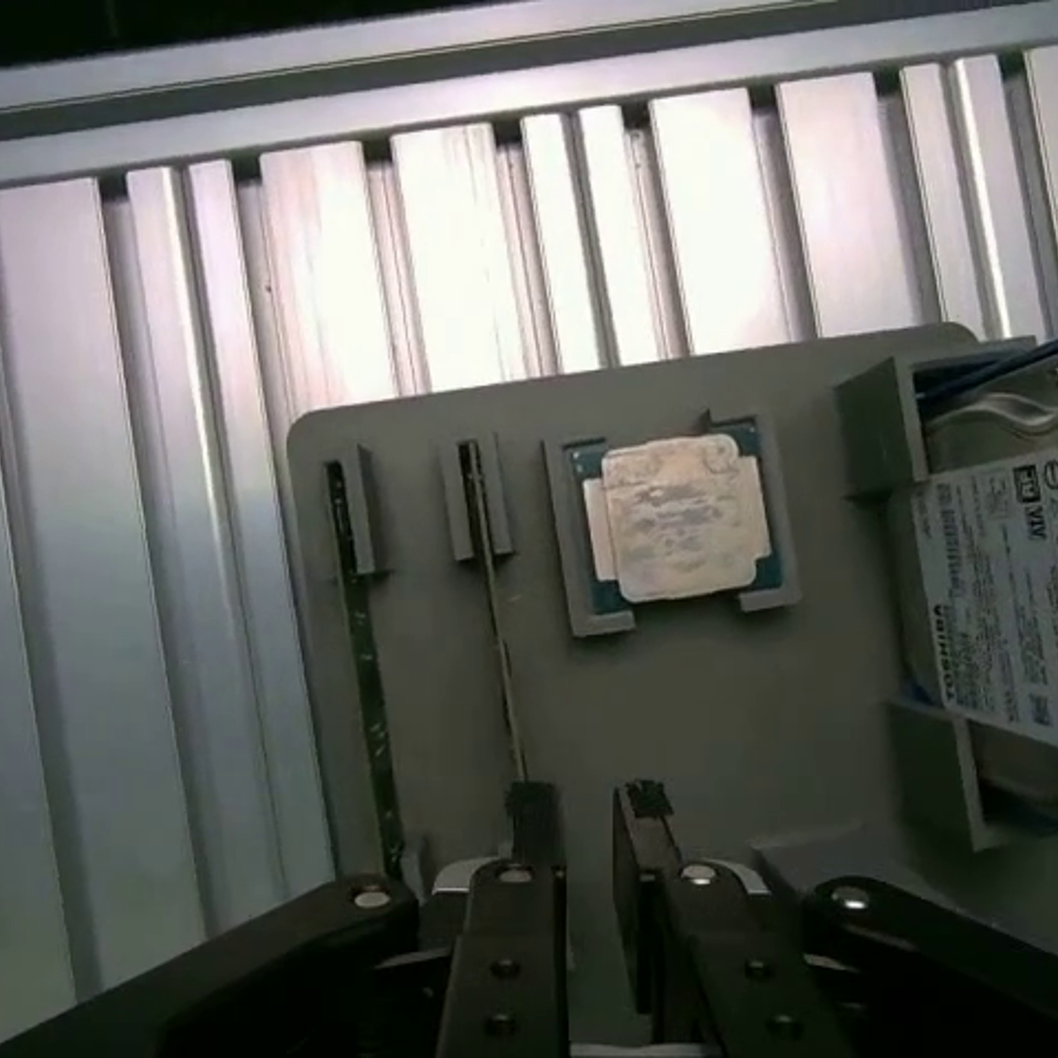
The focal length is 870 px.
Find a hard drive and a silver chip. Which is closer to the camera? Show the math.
Hard drive: pixel (1054, 598), depth ≈ 17.5 cm
Silver chip: pixel (677, 519), depth ≈ 23.7 cm
Compare the depths: 17.5 < 23.7
Closer to the camera: hard drive
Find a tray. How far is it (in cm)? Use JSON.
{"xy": [710, 739], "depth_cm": 24.8}
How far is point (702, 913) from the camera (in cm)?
9.7
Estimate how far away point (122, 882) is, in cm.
24.7
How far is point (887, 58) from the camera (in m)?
0.266
